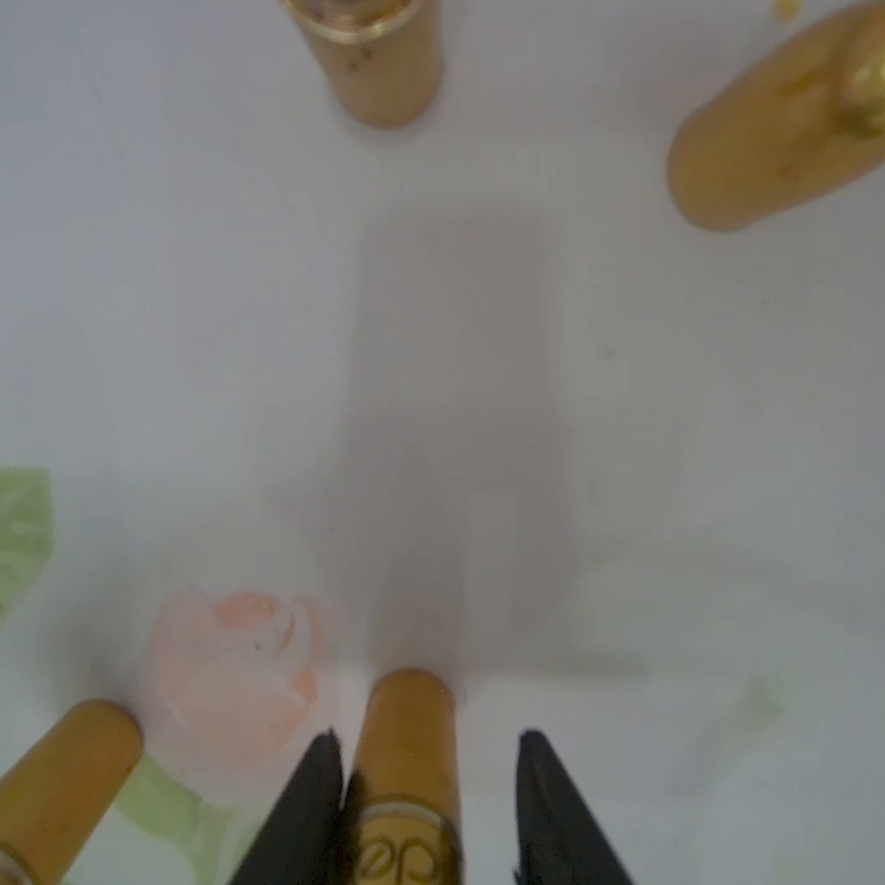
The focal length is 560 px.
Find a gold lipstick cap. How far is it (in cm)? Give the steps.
Location: (830, 105)
Edge pixels: (775, 49), (854, 179)
Apparent span = √((854 − 775)² + (179 − 49)²) = 152 px
True span ≈ 1.7 cm
Distance = focal length × true span ÷ apparent span = 560 × 1.7 ÷ 152 = 6.3 cm
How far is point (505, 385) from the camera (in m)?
0.101
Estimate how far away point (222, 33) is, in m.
0.092
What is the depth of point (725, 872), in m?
0.119
